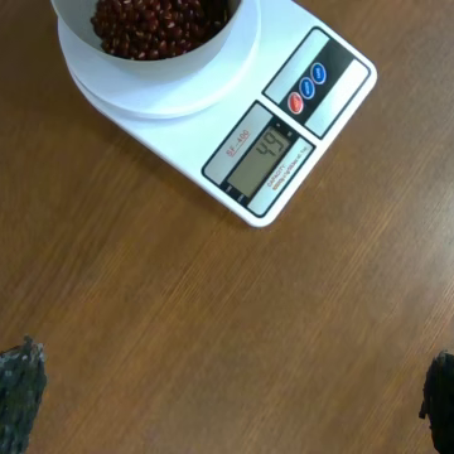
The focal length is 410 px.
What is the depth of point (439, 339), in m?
0.30
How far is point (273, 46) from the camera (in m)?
0.30
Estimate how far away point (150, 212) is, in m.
0.31
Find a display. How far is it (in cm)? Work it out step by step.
Pixel: (270, 146)
Edge pixels: (238, 188), (280, 133)
Size in pixels = √((280 − 238)² + (188 − 133)²) = 69 px
Physical size ≈ 5.1 cm
Distance from the camera = focal length × physical size ÷ size in pixels = 410 × 5.1 ÷ 69 = 30.3 cm
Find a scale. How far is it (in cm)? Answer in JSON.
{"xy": [242, 120], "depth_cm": 29.5}
